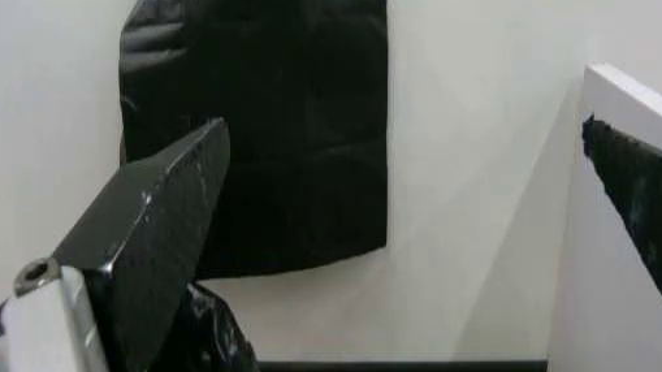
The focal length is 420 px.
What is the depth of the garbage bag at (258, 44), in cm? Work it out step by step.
Physical size ~ 30.8 cm
Edges: (121, 44), (386, 44)
Size in the image = 386 - 121 = 265 px
Depth = focal length * physical size / size in the image = 420 * 30.8 / 265 = 48.8 cm
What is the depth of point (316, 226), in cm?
55.6
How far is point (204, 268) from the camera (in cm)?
54.5
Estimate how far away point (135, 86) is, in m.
0.47
